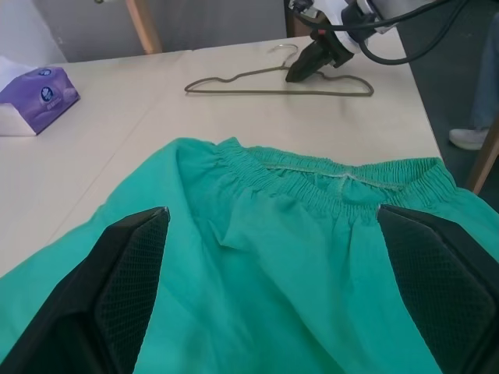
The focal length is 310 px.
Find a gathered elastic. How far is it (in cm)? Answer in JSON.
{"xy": [415, 183], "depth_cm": 23.2}
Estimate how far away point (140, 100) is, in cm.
49.3
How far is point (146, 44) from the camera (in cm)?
63.7
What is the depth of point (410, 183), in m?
0.234
